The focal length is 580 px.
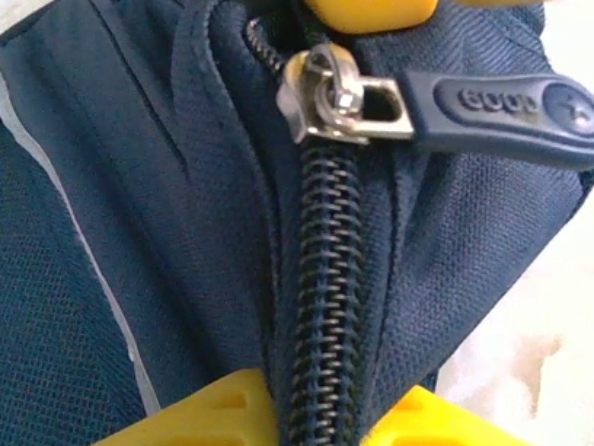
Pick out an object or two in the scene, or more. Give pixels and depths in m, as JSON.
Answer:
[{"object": "metal slider", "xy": [339, 107], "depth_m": 0.060}, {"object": "teeth", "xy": [318, 267], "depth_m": 0.059}]

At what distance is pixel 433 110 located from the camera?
6.2 centimetres

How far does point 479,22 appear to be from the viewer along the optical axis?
8.7 centimetres

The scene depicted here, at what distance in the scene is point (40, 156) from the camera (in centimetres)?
16.4

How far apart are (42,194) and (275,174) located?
0.12 m

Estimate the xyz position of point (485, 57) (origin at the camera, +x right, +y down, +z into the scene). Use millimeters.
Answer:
(28, -25, 84)

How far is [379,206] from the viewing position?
0.209ft

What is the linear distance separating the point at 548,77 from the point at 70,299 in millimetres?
119

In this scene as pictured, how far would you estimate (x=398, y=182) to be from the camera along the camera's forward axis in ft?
0.21

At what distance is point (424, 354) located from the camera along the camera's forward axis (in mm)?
73

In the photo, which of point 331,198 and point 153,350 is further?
point 153,350

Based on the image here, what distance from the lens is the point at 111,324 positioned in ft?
0.44

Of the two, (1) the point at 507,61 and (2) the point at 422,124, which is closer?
(2) the point at 422,124

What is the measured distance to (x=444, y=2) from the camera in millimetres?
84

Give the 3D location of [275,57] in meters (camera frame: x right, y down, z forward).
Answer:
(-0.003, -0.020, 0.070)

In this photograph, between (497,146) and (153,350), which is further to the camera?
(153,350)

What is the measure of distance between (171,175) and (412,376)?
0.08 meters

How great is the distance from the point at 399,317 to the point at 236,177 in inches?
1.02
